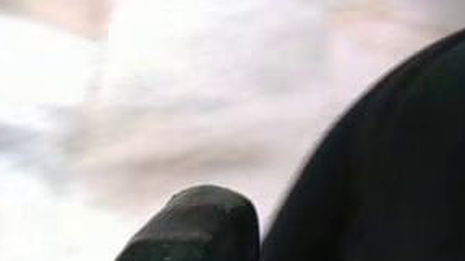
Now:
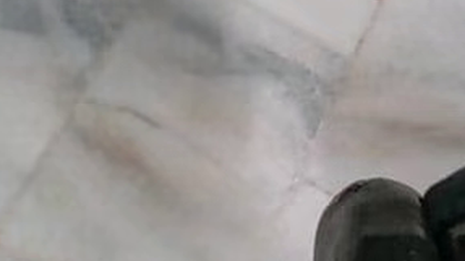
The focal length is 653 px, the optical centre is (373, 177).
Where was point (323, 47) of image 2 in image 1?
[49, 105]
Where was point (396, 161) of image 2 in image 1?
[160, 200]
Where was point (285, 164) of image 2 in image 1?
[41, 238]
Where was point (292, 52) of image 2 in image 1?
[15, 118]
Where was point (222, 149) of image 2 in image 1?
out of view
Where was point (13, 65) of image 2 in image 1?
out of view
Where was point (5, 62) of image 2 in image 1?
out of view
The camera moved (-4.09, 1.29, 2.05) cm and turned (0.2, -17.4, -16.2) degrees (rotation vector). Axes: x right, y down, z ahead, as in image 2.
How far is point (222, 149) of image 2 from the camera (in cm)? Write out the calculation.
In image 1: out of view, so can't triangulate
Depth ≈ 79.4 cm
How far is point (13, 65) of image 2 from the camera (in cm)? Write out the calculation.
In image 1: out of view, so can't triangulate
Depth ≈ 78.7 cm
